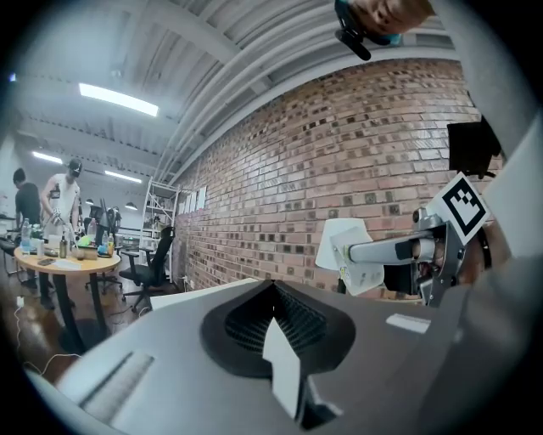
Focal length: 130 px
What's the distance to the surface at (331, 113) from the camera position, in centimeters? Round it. About 64cm from the camera.
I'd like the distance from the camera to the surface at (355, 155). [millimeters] Roughly 540mm.
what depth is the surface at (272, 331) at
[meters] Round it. About 0.31m from the camera.
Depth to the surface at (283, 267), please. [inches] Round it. The depth is 28in.
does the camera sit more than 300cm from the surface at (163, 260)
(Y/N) N
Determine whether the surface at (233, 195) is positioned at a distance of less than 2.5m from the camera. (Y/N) Y
